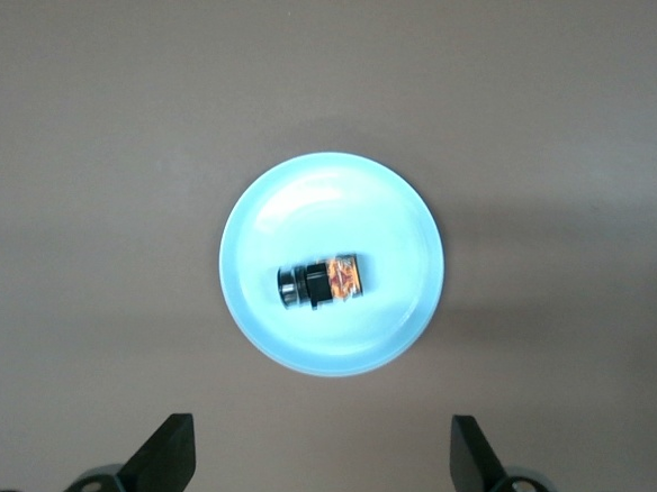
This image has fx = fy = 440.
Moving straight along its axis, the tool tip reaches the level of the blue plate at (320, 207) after 20.9cm.
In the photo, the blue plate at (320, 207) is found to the left of the gripper.
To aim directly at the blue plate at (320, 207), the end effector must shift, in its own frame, up.
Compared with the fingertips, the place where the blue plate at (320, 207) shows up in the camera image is higher.
